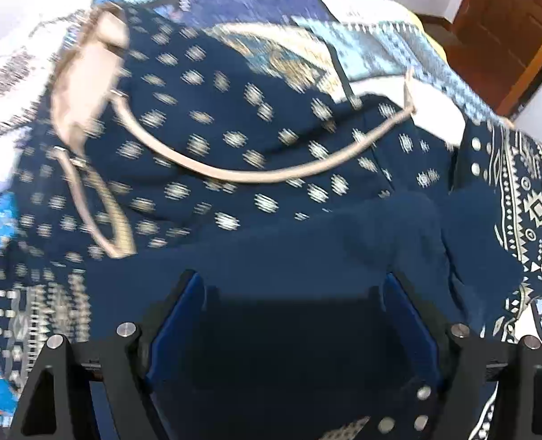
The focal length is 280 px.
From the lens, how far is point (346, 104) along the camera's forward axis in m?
0.17

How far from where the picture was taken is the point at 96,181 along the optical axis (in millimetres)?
169

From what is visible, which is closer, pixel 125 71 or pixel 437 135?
pixel 125 71

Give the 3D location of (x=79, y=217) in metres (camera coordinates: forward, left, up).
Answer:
(0.181, 0.153, -0.001)

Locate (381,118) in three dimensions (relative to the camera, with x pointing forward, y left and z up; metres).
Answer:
(0.175, -0.078, 0.072)

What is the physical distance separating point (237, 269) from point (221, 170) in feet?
0.20

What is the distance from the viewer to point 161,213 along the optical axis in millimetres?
163

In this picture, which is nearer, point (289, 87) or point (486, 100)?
point (289, 87)

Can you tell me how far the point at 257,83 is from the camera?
0.17 m

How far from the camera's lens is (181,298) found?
0.10 m

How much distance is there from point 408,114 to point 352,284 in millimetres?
133

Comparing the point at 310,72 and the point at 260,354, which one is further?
the point at 310,72

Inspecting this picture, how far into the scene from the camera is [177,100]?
16.3 centimetres

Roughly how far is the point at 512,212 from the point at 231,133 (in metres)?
0.22

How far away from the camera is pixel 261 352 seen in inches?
5.02

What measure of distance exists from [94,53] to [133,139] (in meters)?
0.18

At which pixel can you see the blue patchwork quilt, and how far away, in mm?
(383, 30), 267 mm

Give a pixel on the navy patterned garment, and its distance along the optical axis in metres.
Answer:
(248, 146), 0.168 metres

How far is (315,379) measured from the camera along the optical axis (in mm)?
118
